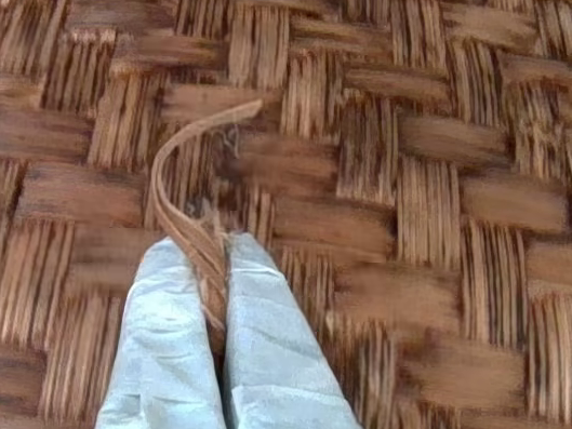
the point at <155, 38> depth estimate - 17.2 centimetres.
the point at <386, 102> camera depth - 17.4 centimetres.
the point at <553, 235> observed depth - 16.6 centimetres.
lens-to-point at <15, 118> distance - 15.8 centimetres.
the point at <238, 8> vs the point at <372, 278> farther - The point at <238, 8>.
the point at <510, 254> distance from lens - 16.3 centimetres.
